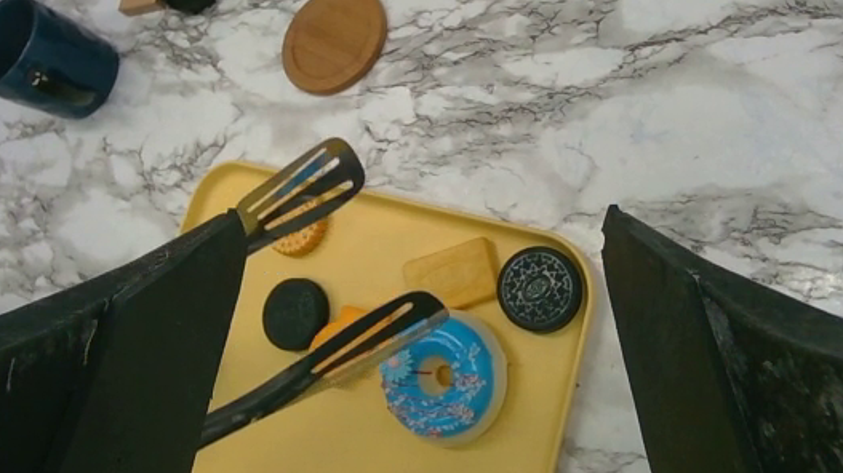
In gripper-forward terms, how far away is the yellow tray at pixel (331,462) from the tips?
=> 1.4 centimeters.
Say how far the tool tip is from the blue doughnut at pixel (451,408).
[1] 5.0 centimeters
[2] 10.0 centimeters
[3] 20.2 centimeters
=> 3
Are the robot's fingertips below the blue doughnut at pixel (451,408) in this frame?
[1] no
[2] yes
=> 1
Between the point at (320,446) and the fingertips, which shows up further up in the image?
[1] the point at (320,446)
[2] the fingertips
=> 2
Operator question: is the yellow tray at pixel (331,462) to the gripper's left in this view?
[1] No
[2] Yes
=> 2
